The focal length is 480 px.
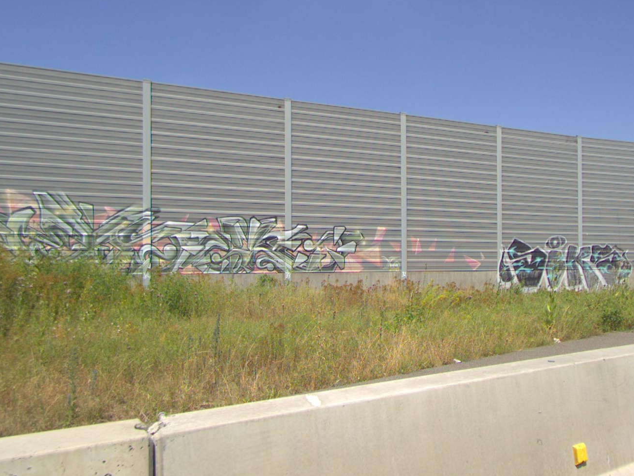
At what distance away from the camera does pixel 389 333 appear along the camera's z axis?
324 inches

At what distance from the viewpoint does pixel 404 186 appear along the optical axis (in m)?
15.9

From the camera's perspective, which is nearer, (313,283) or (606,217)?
(313,283)

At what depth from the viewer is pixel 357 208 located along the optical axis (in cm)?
1522

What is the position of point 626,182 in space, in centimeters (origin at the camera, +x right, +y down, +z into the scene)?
(1264, -216, 1970)

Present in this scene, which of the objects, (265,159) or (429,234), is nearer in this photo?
(265,159)

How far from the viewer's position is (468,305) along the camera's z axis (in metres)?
10.4

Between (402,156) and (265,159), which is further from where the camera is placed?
(402,156)

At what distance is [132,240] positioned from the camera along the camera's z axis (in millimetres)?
12613

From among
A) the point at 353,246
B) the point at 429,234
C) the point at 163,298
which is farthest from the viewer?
the point at 429,234

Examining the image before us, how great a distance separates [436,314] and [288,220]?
610 centimetres

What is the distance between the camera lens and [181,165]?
13.2 meters

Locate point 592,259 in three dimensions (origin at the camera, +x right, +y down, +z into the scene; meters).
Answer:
(10.94, 0.82, 19.07)

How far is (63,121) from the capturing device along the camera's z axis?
39.7 feet

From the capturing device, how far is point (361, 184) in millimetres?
15278

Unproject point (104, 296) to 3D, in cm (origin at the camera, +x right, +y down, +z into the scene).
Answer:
(-372, 99, 834)

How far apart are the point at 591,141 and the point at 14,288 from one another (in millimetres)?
20112

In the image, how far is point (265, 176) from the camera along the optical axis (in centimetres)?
1409

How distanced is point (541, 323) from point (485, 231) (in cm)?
827

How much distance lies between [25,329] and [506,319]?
777 cm

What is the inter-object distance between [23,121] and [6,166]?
1140 millimetres

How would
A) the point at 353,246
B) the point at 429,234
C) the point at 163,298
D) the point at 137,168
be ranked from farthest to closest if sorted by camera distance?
the point at 429,234 → the point at 353,246 → the point at 137,168 → the point at 163,298

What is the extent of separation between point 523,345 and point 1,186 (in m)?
12.0
